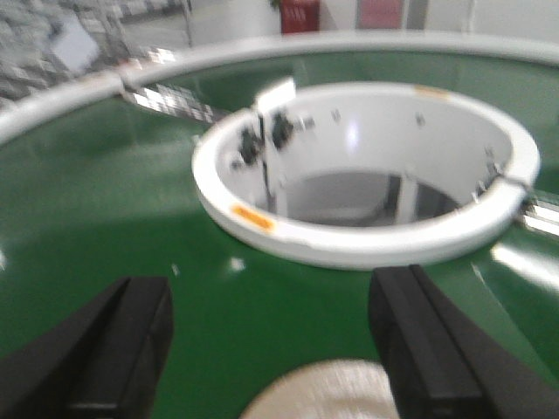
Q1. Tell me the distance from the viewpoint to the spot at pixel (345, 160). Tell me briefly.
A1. About 43.3 inches from the camera.

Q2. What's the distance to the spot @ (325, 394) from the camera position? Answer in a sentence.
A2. I'd say 15.3 inches.

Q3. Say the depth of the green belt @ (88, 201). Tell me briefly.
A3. Close to 29.3 inches.

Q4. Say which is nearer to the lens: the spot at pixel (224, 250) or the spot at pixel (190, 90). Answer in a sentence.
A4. The spot at pixel (224, 250) is in front.

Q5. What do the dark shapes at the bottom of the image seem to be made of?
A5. Dark plastic or rubber

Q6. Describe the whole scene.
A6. Two dark, blurry gripper fingers point into view over a glossy green surface, with part of a pale, rounded object between them. Beyond them, a curved white rail with small orange marks loops around an opening, and another pale rail runs behind it. Bright reflections shine on the surface, and the background is blurry.

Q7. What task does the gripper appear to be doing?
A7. It seems to be reaching toward a pale, rounded object on the green surface.

